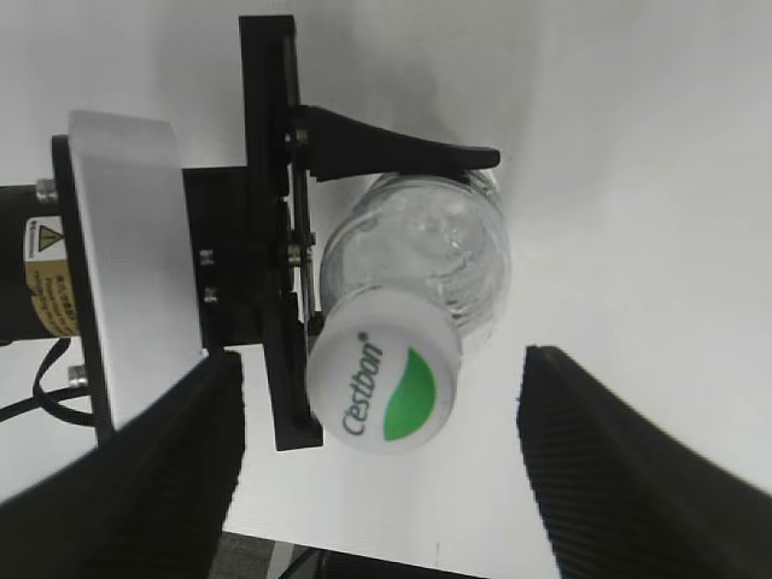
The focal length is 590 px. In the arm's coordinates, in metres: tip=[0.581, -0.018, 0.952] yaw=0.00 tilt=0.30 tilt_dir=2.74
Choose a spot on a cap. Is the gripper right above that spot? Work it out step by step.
Cap: at (382, 384)
Going straight down, the gripper lands at: (387, 383)
Offset right in the picture ≈ -0.001 m
Offset up in the picture ≈ 0.000 m
Picture right, in the arm's axes = (cos(yaw), sin(yaw)) = (cos(0.00), sin(0.00)) = (1.000, 0.000)
Picture up, in the arm's axes = (-sin(yaw), cos(yaw)) = (0.000, 1.000)
Move = offset right × picture right + offset up × picture up = -0.001 × (1.000, 0.000) + 0.000 × (0.000, 1.000) = (-0.001, 0.000) m
New position = tip + move = (0.581, -0.018) + (-0.001, 0.000) = (0.580, -0.018) m
Distance to move = √((-0.001)² + 0.000²) = 0.001 m
Lined up (within 0.02 m)? 0.001 < 0.02, so yes
